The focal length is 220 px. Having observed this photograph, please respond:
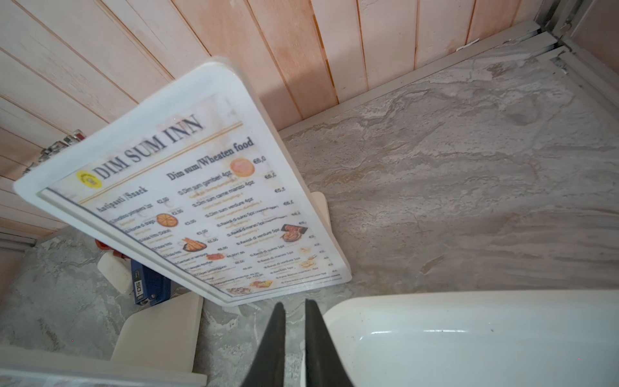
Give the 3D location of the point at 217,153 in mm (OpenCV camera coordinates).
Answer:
(-46, -20, 125)

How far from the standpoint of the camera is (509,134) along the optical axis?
0.228 m

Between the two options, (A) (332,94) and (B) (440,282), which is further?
(A) (332,94)

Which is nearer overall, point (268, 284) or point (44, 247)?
point (268, 284)

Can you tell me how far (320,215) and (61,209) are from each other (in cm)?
18.1

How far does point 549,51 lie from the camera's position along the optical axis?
0.246m

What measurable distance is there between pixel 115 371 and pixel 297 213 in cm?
20.0

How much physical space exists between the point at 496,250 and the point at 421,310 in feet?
0.371

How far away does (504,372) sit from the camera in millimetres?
161

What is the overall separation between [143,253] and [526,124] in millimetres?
395

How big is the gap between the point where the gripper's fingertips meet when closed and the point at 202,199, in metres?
0.098

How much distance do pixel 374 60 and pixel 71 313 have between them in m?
0.681

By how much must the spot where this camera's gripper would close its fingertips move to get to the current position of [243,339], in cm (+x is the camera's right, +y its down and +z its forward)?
(-6.4, 11.5, 16.4)

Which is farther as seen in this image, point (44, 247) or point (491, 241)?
point (44, 247)

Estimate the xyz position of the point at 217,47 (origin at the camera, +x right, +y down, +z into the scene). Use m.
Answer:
(-0.103, -0.173, 0.280)

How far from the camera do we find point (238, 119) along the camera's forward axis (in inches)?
4.33

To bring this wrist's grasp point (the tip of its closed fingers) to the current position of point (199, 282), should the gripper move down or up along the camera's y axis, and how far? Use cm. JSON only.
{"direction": "down", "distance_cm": 4.1}

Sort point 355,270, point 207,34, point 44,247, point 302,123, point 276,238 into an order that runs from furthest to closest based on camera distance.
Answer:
point 44,247, point 302,123, point 207,34, point 355,270, point 276,238

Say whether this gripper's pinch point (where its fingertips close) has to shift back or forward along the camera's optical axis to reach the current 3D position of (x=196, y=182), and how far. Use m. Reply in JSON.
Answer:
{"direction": "forward", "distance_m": 0.045}

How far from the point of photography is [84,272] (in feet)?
1.494

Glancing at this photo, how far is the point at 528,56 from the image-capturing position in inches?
9.95

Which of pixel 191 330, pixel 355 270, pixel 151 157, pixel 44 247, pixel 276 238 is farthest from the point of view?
pixel 44 247

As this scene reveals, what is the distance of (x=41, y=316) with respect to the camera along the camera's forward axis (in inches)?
17.98

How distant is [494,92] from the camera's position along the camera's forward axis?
0.253 m

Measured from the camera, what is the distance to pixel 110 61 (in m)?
0.282

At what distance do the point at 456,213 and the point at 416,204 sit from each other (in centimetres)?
3.7

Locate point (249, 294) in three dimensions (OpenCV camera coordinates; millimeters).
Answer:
(-57, 115, 256)
